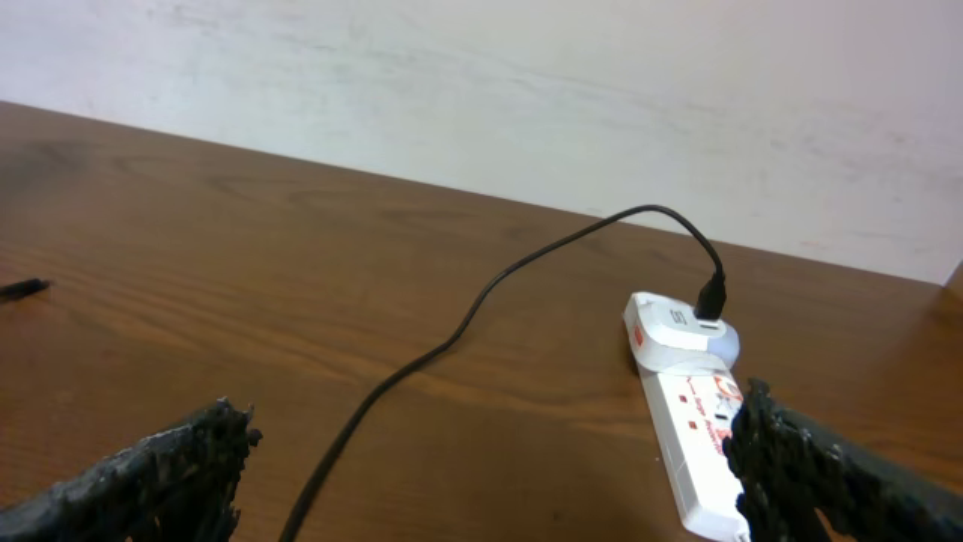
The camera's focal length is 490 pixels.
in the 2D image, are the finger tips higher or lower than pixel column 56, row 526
Higher.
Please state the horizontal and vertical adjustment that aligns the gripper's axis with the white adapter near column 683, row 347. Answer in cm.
Right 13.8 cm, down 11.3 cm.
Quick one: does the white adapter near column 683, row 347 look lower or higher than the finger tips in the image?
Higher.
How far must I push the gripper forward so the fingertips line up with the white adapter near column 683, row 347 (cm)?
Roughly 20.6 cm.
